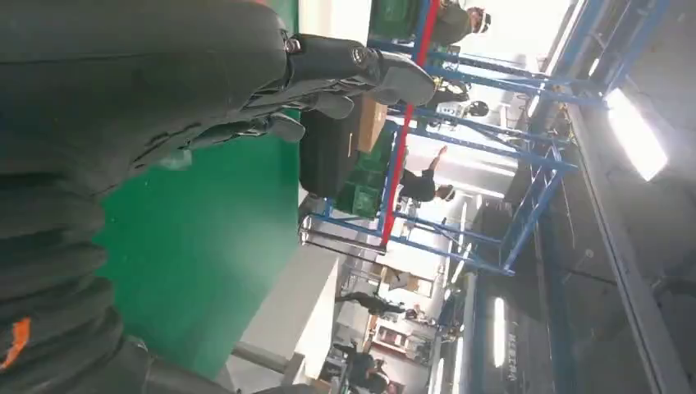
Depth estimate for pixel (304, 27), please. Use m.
0.653
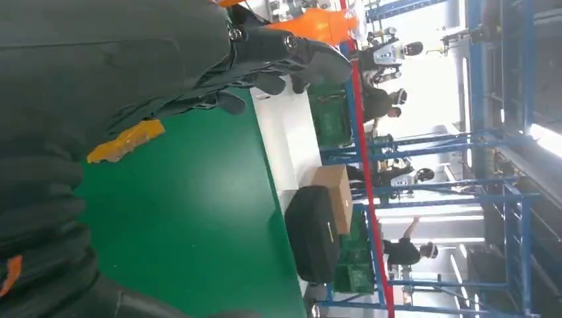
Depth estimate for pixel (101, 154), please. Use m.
0.305
